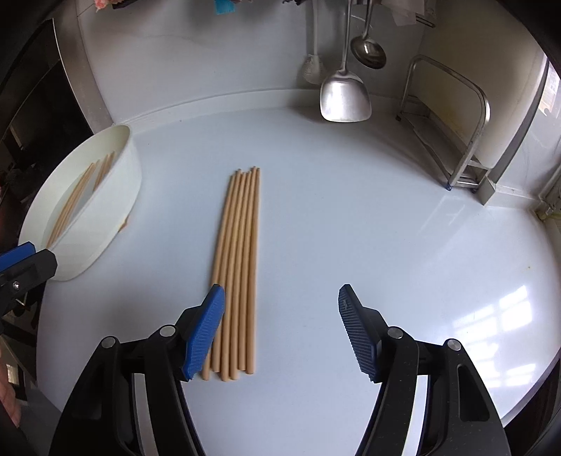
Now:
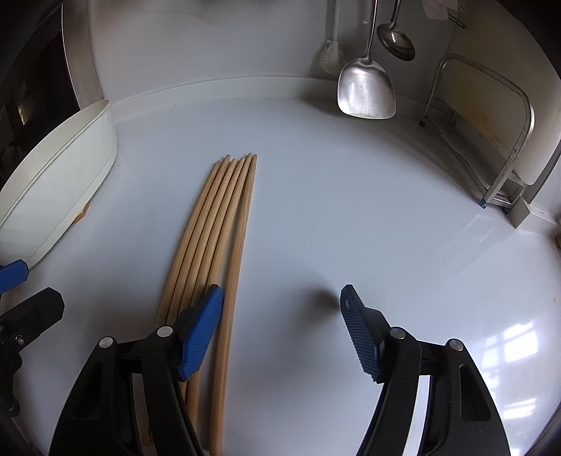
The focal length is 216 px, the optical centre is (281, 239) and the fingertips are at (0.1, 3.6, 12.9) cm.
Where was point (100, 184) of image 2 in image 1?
[135, 199]
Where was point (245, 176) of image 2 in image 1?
[254, 188]
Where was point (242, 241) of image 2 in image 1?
[256, 246]
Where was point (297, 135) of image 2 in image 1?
[290, 146]
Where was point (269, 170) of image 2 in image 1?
[270, 180]
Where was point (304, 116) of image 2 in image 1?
[295, 125]
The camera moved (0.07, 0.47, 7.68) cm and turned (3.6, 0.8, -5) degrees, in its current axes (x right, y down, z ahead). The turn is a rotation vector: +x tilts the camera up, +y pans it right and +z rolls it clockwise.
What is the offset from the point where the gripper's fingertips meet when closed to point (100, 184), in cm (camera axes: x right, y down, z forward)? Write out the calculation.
In image 1: (135, 199)
Lens distortion: too large to triangulate
Estimated depth ≈ 18.8 cm
Right of the camera ≈ -22.2 cm
Down from the camera ≈ -6.7 cm
From the fingertips = (right, down, depth) − fingertips = (-22.2, -6.7, 18.8) − (0.1, 3.6, 12.9) = (-22.3, -10.3, 5.9) cm
Is that point where the fingertips would close? no
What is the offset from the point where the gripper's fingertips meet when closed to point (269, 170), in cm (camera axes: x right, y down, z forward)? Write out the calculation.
In image 1: (270, 180)
Lens distortion: small
With the camera's turn undone = (270, 180) rotated by (-3.6, -0.8, 5) degrees = (272, 193)
Parallax in y = 193 − 170 = 23 px
Pixels from centre = 193 − 239 = -46 px
Depth = (focal length × move down − pixels from centre × move ahead) / parallax = (216 × 0.47 − (-46) × 7.68) / 23 = (101.52 − (-353.28)) / 23 = 454.8 / 23 = 19.8 cm
Right of the camera ≈ -1.2 cm
Down from the camera ≈ -6.6 cm
From the fingertips = (right, down, depth) − fingertips = (-1.2, -6.6, 19.8) − (0.1, 3.6, 12.9) = (-1.3, -10.2, 6.9) cm
Is that point where the fingertips would close? no
